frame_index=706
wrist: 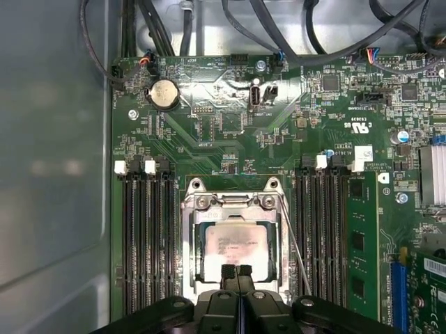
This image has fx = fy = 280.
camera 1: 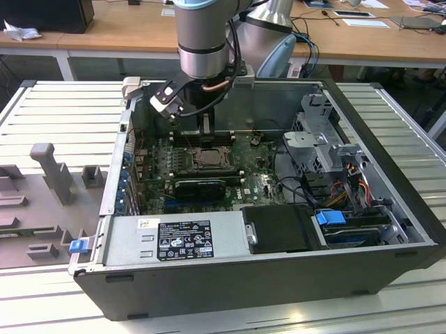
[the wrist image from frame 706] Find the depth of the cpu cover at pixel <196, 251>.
0.196 metres
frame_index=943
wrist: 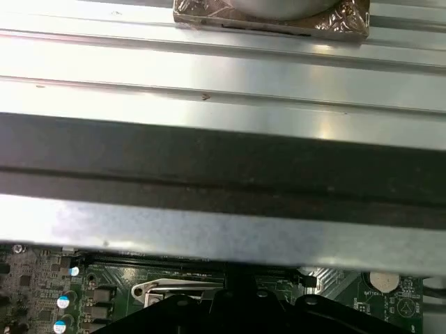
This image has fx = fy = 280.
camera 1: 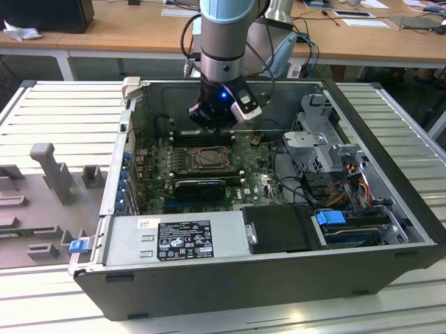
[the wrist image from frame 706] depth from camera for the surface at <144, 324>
0.092 metres
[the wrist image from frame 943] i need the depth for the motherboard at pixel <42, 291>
0.179 metres
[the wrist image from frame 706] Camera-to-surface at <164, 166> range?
0.184 metres
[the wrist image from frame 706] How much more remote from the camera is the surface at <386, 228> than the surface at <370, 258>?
0.029 metres
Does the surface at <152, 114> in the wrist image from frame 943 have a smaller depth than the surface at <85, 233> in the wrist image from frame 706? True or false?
false
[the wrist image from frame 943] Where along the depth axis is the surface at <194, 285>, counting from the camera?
0.180 metres
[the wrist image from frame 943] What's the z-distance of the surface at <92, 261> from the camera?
0.181 metres
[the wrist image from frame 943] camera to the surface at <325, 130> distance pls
0.224 metres
